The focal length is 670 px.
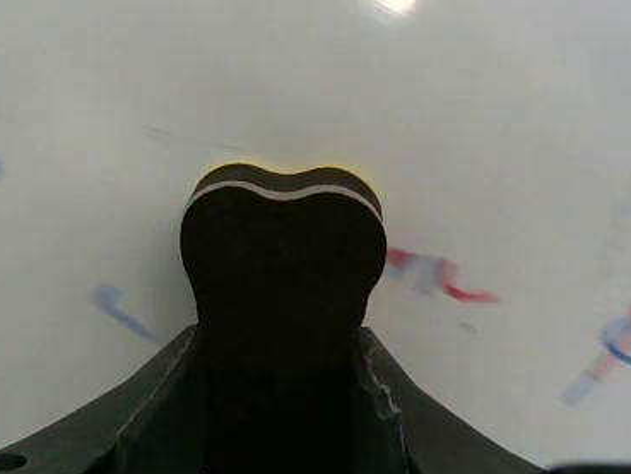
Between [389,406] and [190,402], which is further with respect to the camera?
[190,402]

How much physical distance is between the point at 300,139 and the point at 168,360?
0.057 m

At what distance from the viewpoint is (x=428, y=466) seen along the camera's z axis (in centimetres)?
7.3

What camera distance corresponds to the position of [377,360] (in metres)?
0.123

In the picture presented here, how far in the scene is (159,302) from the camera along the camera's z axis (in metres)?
0.156

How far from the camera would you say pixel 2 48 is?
13.7cm

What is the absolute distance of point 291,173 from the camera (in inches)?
5.47

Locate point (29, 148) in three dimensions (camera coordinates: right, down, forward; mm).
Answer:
(-61, -19, 143)

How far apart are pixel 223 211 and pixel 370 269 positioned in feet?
0.098

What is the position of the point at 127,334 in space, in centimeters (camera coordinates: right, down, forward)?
(-4.5, 2.3, 15.7)

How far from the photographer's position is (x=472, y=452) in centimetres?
8.1

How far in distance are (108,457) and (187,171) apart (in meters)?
0.082

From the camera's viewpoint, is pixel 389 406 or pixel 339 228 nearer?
pixel 389 406

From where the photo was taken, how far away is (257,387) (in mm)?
137

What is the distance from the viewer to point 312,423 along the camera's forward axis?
139 mm

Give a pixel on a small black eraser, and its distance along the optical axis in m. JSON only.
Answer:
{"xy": [281, 305], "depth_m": 0.131}

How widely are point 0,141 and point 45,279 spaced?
0.105 feet
